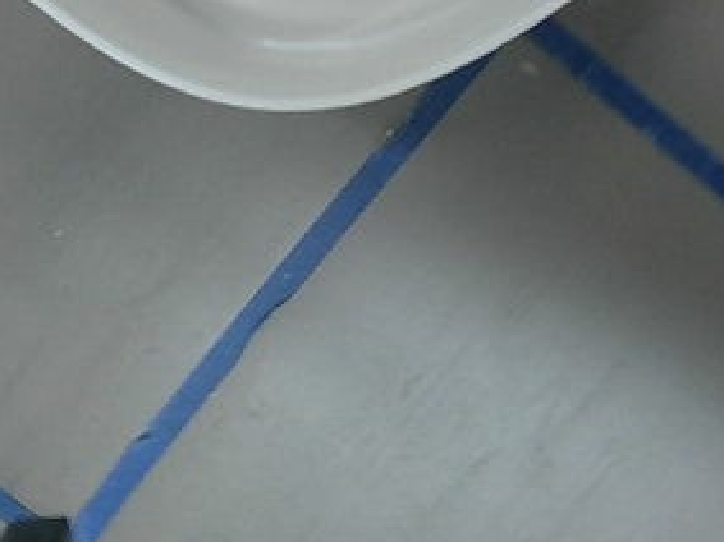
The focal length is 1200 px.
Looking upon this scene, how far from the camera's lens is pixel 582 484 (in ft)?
1.35

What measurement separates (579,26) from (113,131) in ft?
0.49

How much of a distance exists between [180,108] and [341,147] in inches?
2.05

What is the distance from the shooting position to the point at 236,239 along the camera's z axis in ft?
1.26

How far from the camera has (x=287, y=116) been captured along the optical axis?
37.5 centimetres

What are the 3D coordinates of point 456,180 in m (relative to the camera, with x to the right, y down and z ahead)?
(0.030, -0.029, 0.382)

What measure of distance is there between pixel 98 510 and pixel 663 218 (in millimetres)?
213

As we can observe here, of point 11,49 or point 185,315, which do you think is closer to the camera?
point 11,49

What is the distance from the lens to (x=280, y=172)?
0.38 meters

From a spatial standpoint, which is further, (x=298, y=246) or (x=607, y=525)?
(x=607, y=525)

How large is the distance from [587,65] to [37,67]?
172 millimetres

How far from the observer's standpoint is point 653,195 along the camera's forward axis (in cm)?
38.5

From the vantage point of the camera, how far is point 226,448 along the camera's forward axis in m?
0.41

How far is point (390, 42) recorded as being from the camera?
36.0 cm

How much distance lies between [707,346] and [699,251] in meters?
0.03

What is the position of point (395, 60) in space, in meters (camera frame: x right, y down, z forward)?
(0.010, -0.062, 0.347)

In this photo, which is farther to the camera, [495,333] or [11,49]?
[495,333]

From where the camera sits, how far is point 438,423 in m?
0.40

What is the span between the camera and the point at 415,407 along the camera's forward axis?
402 millimetres

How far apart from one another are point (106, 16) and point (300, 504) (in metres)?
0.18

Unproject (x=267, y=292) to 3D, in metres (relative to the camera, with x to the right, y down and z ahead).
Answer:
(-0.031, 0.007, 0.391)
